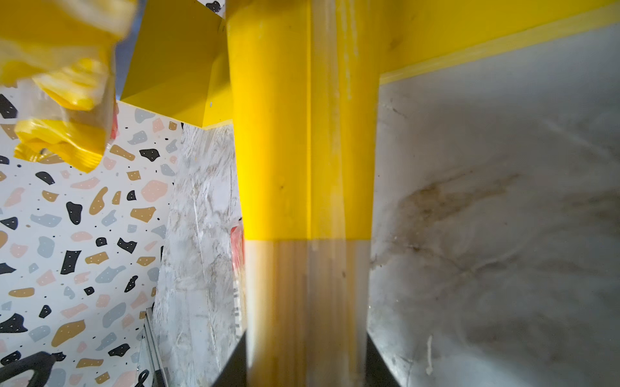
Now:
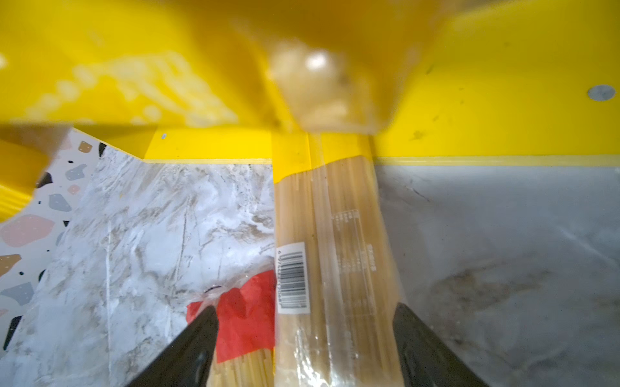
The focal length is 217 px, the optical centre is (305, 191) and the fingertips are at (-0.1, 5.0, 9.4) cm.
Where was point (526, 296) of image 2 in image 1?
[488, 203]
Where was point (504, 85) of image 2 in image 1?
out of view
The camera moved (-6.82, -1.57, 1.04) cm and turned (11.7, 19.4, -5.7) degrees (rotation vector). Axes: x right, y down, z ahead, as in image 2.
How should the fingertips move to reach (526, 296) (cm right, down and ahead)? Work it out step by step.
In image 1: (488, 203)
Lens distortion: small
With the camera's turn undone = (488, 203) rotated by (-11.7, -19.4, 5.7) degrees = (388, 255)
Disparity in x = 388 - 526 = -138 px
Pixels from centre = 388 - 305 = 83 px
Depth = (focal length * move right - pixels from centre * move ahead) / disparity = (217 * (-6.82) - 83 * 1.04) / (-138) = (-1479.94 - 86.32) / (-138) = -1566.26 / (-138) = 11.3 cm
Right of the camera: about 11.6 cm
Down from the camera: about 5.2 cm
Offset = (right, down, depth) - fingertips = (11.6, 5.2, 11.3) - (-0.1, 5.0, 9.4) = (11.7, 0.2, 1.9) cm
Between the fingers? no
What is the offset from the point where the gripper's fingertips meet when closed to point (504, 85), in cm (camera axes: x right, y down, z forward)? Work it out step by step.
In image 1: out of view, so can't triangulate
Estimated depth: about 13.8 cm
Right of the camera: about 12.7 cm
Down from the camera: about -6.3 cm
Offset = (right, down, depth) - fingertips = (12.7, -6.3, 13.8) - (-0.1, 5.0, 9.4) = (12.8, -11.3, 4.4) cm
Between the fingers? no
